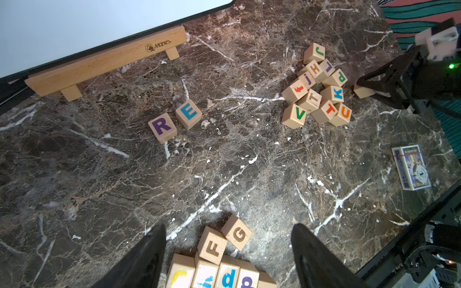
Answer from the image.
**To line the hand up with the whiteboard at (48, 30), how far left or right, and how far up or down?**
left by 0.188 m, then up by 0.108 m

**Does the light-wood letter block at (162, 126) lie closer than 0.26 m to the tips of the claw?**
yes

**Tell me how much farther the gripper must advance to line up with the whiteboard.**
approximately 0.139 m

**Would the wooden stand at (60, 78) remain out ahead of the end effector after it moves 0.073 m forward?**
yes

